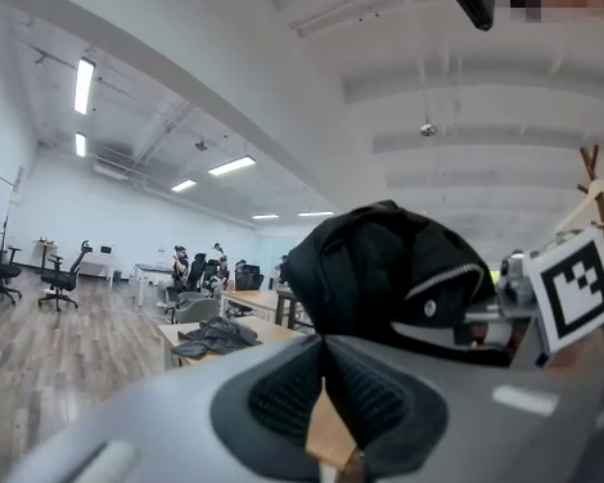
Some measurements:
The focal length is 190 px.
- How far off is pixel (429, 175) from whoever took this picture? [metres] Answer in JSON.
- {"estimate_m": 3.909}
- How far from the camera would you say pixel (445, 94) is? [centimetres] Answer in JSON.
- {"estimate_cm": 191.5}
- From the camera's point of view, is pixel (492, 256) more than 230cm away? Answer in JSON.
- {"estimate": true}
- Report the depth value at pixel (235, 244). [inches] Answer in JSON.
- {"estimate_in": 263.9}
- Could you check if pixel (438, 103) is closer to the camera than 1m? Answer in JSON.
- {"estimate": false}
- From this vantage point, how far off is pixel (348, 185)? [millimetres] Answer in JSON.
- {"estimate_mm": 2748}
